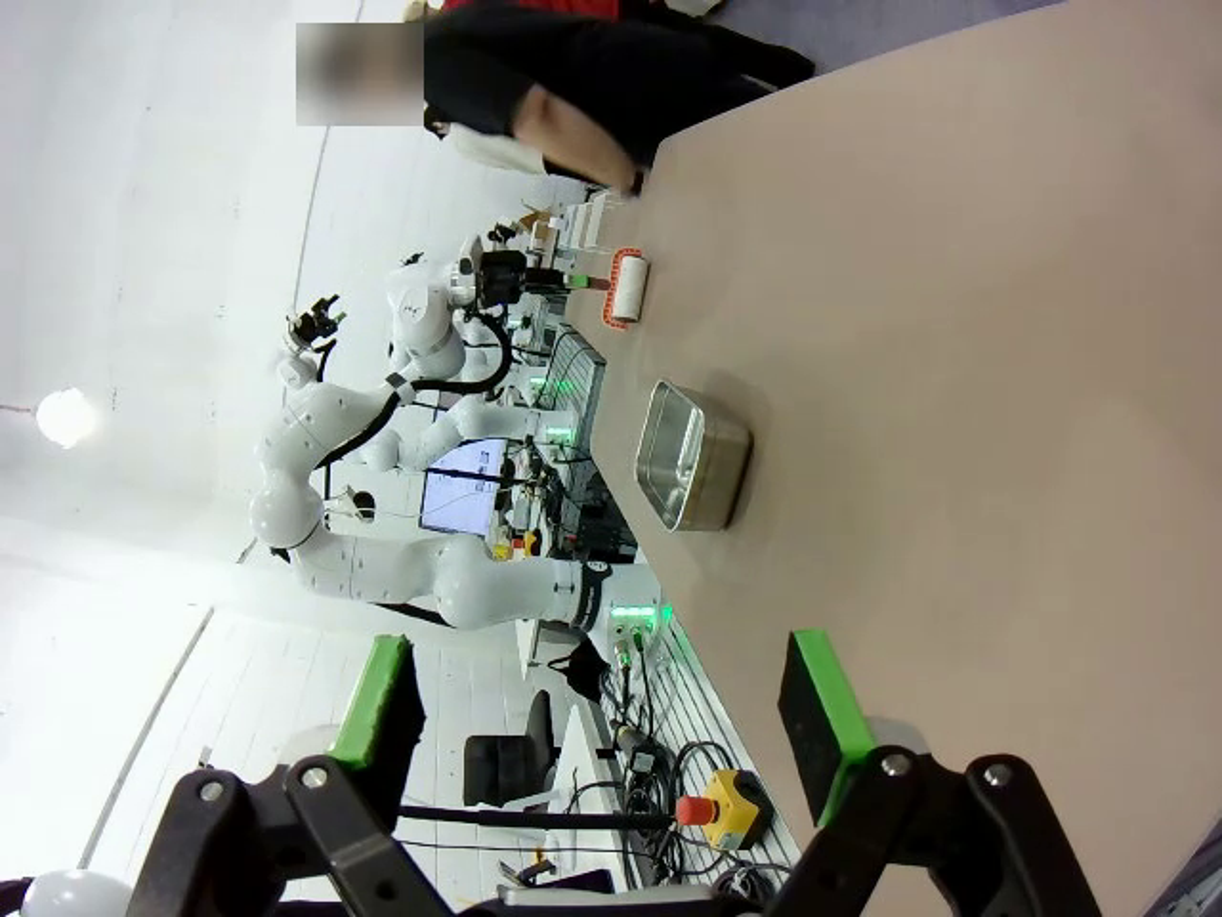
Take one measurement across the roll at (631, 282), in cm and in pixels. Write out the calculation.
Real size ~ 10.7 cm
Edges: (624, 320), (636, 256)
Size in pixels = sqrt((636 - 624)**2 + (320 - 256)**2) = 65 px
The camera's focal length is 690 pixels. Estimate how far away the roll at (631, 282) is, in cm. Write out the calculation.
Depth = focal length * real size / size in pixels = 690 * 10.7 / 65 = 113.6 cm
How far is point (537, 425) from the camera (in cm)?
233.0
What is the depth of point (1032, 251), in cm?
33.0
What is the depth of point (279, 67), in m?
3.050
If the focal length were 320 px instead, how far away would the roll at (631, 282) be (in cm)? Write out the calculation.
Depth = focal length * real size / size in pixels = 320 * 10.7 / 65 = 52.7 cm
